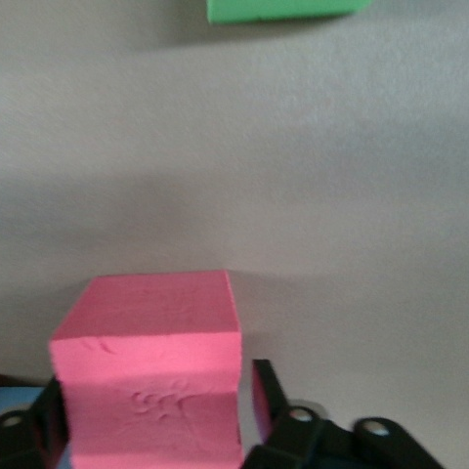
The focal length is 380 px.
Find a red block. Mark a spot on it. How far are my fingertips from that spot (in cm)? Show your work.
Where the fingertips would meet: at (166, 373), depth ≈ 16.4 cm
Red block: at (147, 343), depth ≈ 11.8 cm
Forward = object depth − fingertip depth = 11.8 − 16.4 = -4.6 cm
Right of the fingertips ≈ -0.3 cm
Down from the fingertips ≈ -2.6 cm
Distance = √(forward² + right² + down²) = √((-4.6)² + (-0.3)² + (-2.6)²) = 5.3 cm
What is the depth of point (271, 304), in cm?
17.8
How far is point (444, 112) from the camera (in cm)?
15.7
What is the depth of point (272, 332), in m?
0.182
